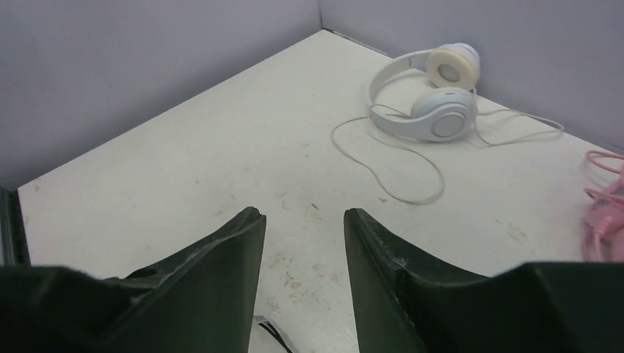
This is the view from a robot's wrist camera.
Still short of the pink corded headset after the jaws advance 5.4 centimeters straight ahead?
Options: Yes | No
Yes

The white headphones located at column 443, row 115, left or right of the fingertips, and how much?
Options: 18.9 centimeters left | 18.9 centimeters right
18.9 centimeters right

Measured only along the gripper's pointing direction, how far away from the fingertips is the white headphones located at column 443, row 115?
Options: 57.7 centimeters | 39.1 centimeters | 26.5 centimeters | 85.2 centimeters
26.5 centimeters

